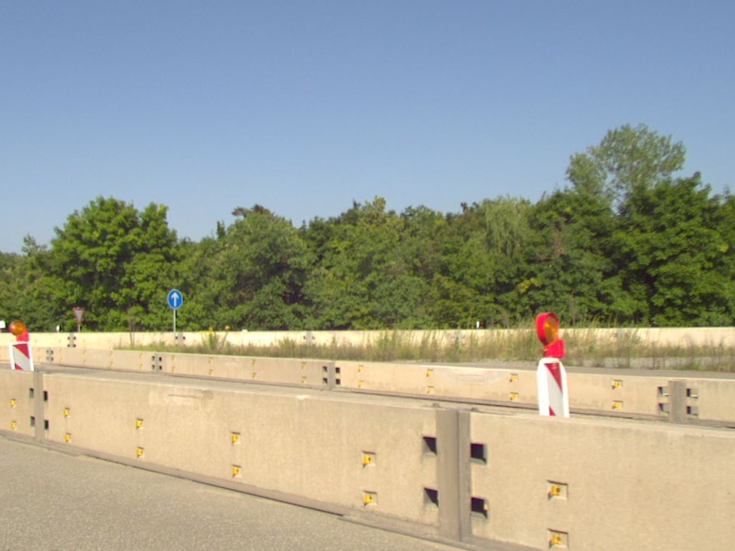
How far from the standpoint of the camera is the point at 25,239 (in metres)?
62.3

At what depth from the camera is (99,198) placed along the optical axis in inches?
1813

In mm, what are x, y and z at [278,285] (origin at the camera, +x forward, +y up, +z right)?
(42677, -552, -4992)

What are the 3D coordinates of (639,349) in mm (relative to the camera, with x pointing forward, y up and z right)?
(23366, -2083, 7680)

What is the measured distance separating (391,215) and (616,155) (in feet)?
79.4

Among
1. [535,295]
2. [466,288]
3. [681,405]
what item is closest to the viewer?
[681,405]

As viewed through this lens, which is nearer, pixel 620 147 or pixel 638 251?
pixel 638 251

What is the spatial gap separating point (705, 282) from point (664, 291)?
3351 millimetres

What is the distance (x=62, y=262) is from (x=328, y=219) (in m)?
22.0

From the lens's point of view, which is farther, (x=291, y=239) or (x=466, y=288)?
(x=291, y=239)

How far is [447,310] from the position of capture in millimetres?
41349

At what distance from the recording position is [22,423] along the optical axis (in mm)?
9171

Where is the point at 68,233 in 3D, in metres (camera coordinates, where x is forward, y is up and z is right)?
(47.17, 2.63, -18.93)

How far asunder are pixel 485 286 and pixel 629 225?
969 centimetres

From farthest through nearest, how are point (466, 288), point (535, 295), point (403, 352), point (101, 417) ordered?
point (466, 288) > point (535, 295) > point (403, 352) > point (101, 417)

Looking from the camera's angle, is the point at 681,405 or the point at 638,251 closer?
the point at 681,405

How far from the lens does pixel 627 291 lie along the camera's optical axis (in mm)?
42957

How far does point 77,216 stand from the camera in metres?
46.8

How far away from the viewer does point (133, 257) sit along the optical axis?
4628cm

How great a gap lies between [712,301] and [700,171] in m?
6.51

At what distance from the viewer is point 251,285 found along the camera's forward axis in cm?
4293

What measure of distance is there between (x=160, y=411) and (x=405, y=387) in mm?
6015

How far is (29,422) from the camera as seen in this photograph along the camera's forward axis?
9.05 metres
